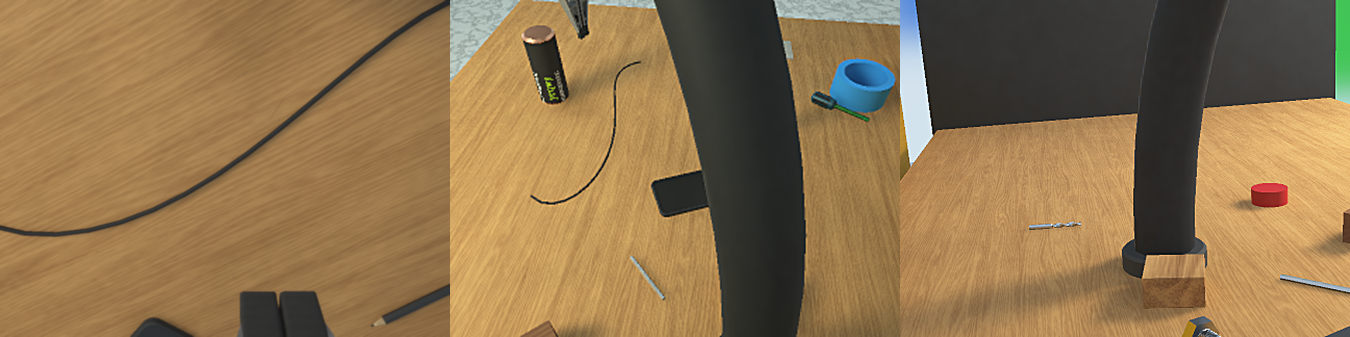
What is the distance between the camera and the pencil located at <414, 306>?
=> 31.0 centimetres
Work out how far the spot at pixel <405, 28> is from the camera's viewpoint.
=> 22.4 centimetres
Along the viewing direction, how far away is the spot at pixel <106, 163>?
=> 25.6 centimetres
